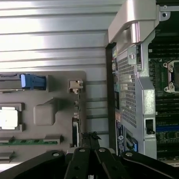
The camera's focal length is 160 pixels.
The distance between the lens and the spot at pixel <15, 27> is 14.0 in.
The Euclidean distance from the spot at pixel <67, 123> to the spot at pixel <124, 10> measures 10.2 in.
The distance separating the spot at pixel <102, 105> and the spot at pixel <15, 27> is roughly 10.8 in.
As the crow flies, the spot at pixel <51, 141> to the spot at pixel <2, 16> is 12.2 in.
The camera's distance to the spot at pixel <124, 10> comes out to 8.4 in.
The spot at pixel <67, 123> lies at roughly 14.4 in from the camera.
